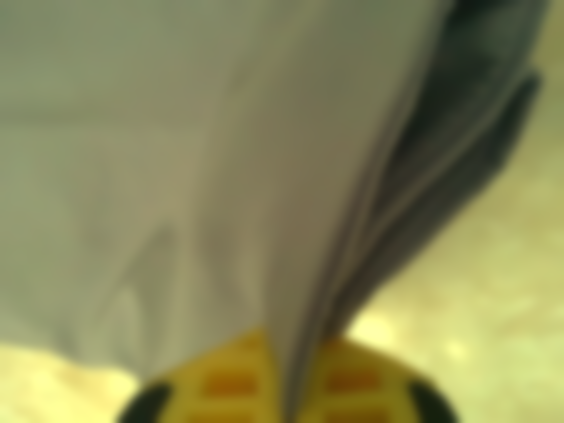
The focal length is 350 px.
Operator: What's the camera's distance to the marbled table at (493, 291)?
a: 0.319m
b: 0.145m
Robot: b: 0.145m
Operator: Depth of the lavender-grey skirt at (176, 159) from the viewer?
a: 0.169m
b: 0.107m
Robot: a: 0.169m
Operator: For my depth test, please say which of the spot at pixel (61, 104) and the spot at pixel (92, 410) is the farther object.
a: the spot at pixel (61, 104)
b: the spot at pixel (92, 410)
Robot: b: the spot at pixel (92, 410)
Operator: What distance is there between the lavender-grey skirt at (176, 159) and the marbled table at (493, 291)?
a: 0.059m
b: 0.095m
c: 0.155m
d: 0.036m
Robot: c: 0.155m
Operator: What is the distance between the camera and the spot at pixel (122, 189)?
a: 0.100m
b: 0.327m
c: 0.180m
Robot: c: 0.180m
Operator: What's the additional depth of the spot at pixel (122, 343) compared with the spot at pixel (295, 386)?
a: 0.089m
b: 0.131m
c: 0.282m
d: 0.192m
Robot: b: 0.131m
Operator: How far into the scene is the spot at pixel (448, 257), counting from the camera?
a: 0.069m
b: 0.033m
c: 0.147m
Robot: c: 0.147m
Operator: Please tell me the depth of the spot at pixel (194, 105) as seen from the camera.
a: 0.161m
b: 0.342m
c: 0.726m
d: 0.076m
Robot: a: 0.161m
